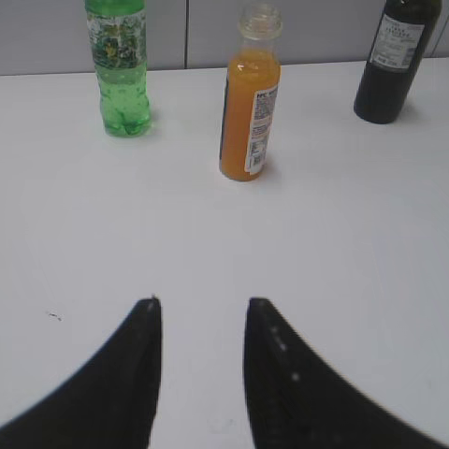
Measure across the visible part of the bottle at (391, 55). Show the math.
Real span ~ 5.9 cm
Endpoints: (371, 47), (418, 66)
Apparent span = sqrt((418 - 371)**2 + (66 - 47)**2) = 51 px
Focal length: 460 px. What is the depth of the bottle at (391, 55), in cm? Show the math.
Depth = focal length * real span / apparent span = 460 * 5.9 / 51 = 53.2 cm
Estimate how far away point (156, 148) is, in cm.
56.4
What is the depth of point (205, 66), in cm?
70.4
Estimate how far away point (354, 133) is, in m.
0.602
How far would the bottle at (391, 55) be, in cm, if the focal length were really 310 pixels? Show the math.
Depth = focal length * real span / apparent span = 310 * 5.9 / 51 = 35.9 cm
